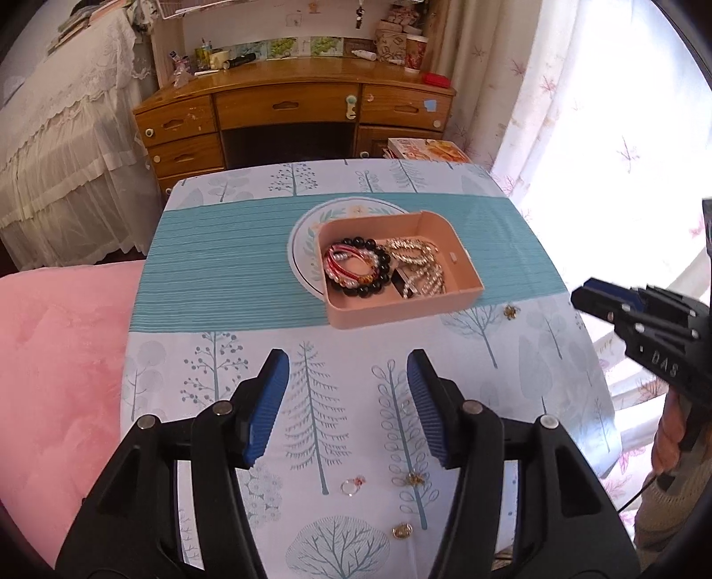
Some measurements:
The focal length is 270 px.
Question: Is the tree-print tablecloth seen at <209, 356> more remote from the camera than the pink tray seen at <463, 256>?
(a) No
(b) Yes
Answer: a

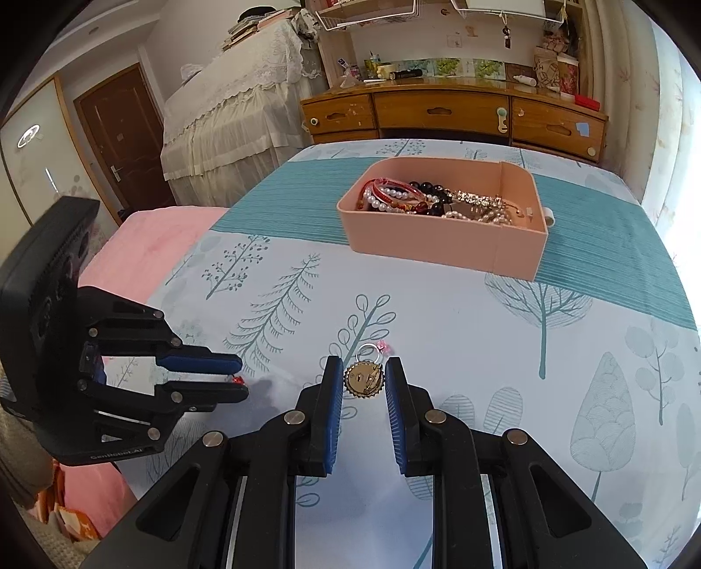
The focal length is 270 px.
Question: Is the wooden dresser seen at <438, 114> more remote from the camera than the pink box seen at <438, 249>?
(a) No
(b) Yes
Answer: b

